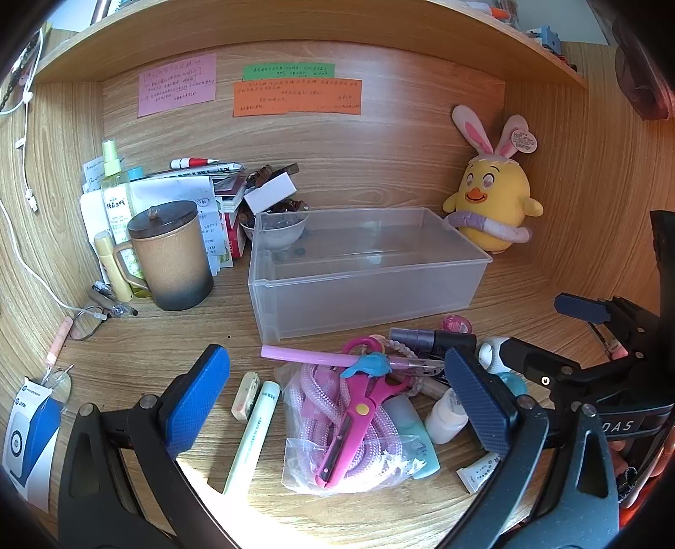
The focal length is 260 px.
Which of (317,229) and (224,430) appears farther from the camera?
(317,229)

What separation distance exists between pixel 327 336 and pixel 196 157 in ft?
1.165

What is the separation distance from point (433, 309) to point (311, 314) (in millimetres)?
141

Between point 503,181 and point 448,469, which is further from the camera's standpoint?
point 503,181

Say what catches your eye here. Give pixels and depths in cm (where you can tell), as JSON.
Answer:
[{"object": "small eraser", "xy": [246, 396], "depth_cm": 17.2}, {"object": "pale green tube", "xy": [253, 435], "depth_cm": 15.2}, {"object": "bagged pink rope", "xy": [325, 426]}, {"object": "lidded brown mug", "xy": [169, 253], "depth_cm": 23.0}]

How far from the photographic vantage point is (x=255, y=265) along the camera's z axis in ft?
0.721

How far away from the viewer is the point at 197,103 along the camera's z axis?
11.99 inches

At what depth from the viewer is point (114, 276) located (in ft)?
0.807

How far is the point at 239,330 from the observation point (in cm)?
25.9

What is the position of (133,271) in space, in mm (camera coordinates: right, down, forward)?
(-266, -2, 262)

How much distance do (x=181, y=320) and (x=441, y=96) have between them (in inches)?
21.39

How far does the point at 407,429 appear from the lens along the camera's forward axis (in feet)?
0.526

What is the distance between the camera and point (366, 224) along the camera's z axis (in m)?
0.370

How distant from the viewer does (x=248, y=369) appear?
0.716ft

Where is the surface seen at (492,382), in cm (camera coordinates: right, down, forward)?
(5.3, 3.7, 7.1)

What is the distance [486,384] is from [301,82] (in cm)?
43.6

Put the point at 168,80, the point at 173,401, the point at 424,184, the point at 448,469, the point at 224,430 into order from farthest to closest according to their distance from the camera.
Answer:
1. the point at 424,184
2. the point at 168,80
3. the point at 224,430
4. the point at 448,469
5. the point at 173,401

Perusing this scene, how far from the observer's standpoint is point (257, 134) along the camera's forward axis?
1.189 feet
